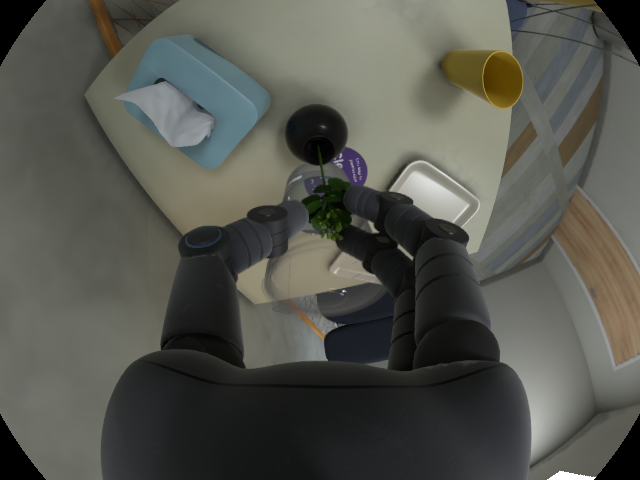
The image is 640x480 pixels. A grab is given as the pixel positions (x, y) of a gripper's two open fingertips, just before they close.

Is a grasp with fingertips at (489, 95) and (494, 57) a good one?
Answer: No

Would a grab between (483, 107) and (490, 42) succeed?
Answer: Yes

